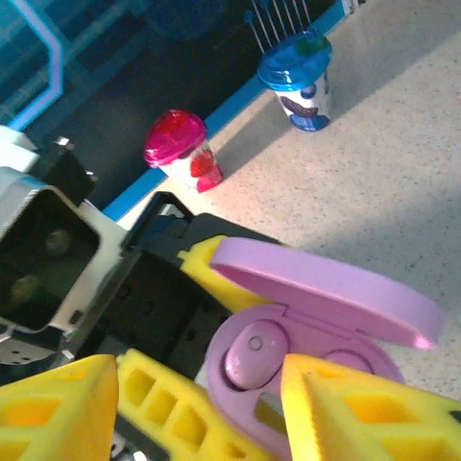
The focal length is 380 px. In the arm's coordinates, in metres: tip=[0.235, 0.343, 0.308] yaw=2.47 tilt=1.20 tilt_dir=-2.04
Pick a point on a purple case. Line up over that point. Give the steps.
Purple case: at (351, 303)
Spot straight below the gripper: (240, 401)
Gap right in the picture ~ 0.039 m
Gap up in the picture ~ 0.007 m
Picture right, in the arm's axes = (cos(yaw), sin(yaw)) = (cos(2.47), sin(2.47)) = (-0.783, 0.622)
Picture up, in the arm's axes = (-sin(yaw), cos(yaw)) = (-0.622, -0.783)
Move = gap right * picture right + gap up * picture up = 0.039 * (-0.783, 0.622) + 0.007 * (-0.622, -0.783) = (-0.035, 0.019) m
Target = tip + move = (0.235, 0.343) + (-0.035, 0.019) = (0.200, 0.362) m
Length of the move = sqrt((-0.035)**2 + 0.019**2) = 0.040 m
Lined up before moving (within 0.02 m)? 0.040 >= 0.02, so no
